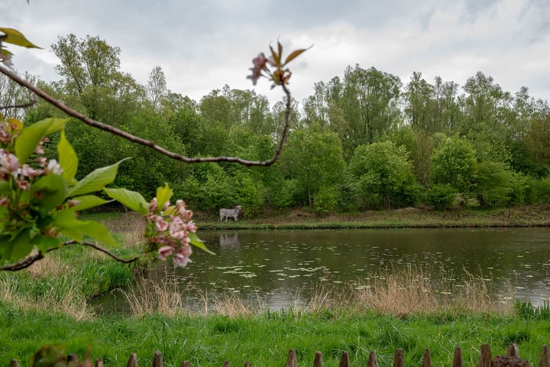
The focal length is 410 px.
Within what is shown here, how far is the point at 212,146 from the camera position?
38.6 metres

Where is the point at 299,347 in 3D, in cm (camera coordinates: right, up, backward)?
(27, -177, -446)

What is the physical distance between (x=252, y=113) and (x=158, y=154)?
49.2 feet

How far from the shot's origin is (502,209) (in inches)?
1256

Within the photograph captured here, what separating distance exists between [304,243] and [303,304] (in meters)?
11.8

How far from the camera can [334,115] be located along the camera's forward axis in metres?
38.2

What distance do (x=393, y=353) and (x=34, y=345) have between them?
368cm

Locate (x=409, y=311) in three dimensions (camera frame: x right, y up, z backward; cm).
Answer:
(214, -203, -655)

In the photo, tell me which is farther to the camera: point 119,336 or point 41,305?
point 41,305

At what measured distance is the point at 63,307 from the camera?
6.66 meters

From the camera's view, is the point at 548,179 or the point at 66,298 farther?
the point at 548,179

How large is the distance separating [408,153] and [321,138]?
299 inches

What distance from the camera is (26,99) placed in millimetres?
28984

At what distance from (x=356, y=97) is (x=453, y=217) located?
1587 cm

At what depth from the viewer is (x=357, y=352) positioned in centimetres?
386

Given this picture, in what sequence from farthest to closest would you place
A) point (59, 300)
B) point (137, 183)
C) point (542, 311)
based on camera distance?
1. point (137, 183)
2. point (59, 300)
3. point (542, 311)

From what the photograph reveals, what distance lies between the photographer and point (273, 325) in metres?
5.41

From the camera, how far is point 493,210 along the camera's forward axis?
105 ft

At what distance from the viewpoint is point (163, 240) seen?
979 mm

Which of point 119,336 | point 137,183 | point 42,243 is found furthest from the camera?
point 137,183

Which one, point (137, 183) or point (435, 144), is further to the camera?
point (435, 144)

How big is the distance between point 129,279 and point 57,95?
80.2 ft

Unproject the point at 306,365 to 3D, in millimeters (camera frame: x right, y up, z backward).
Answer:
(292, -1678, -3797)
